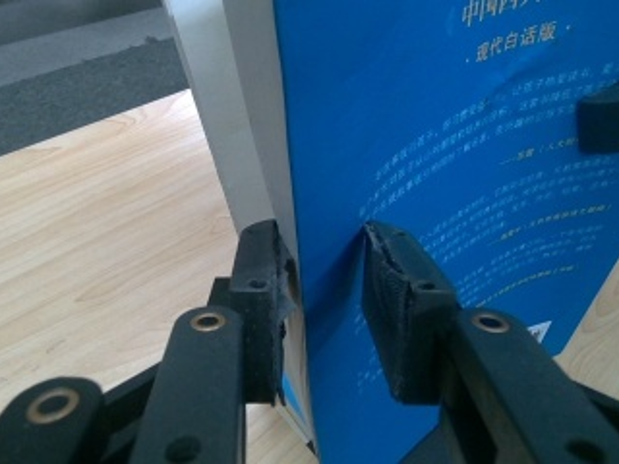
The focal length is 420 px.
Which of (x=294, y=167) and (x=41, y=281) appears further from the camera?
(x=41, y=281)

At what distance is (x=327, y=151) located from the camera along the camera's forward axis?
0.082 m

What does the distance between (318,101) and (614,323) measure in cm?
45.5

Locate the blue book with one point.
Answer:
[467, 145]

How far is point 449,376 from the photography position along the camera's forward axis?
68 millimetres

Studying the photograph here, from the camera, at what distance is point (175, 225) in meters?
0.378

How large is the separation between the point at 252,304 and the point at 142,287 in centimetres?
29.5

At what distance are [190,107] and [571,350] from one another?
45.0 cm

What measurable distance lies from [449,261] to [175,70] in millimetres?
1471

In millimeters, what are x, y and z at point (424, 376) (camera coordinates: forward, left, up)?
(74, -20, -25)

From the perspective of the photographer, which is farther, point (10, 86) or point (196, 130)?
point (10, 86)

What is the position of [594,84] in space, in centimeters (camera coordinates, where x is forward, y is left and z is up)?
(14.2, -9.2, 4.8)

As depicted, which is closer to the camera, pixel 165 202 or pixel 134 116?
pixel 165 202

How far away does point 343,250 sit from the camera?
9.8cm

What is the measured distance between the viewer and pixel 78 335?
307 millimetres

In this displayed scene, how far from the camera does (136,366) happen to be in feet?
0.997

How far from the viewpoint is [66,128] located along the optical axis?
1171 mm

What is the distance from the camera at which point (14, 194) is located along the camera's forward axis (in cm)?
36.2
